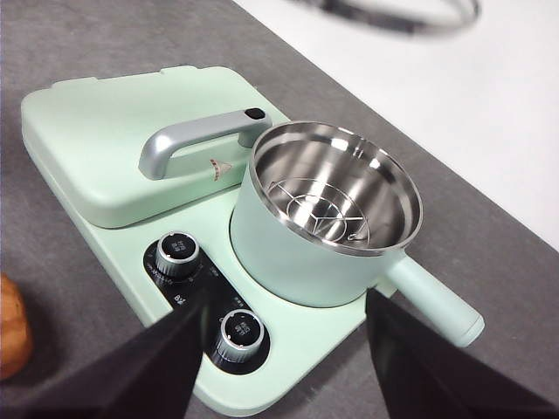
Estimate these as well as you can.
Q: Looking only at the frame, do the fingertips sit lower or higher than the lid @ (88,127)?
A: lower
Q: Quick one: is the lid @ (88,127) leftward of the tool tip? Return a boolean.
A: true
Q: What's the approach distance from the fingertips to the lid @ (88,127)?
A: about 256 mm
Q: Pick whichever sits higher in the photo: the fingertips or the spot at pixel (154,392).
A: the fingertips
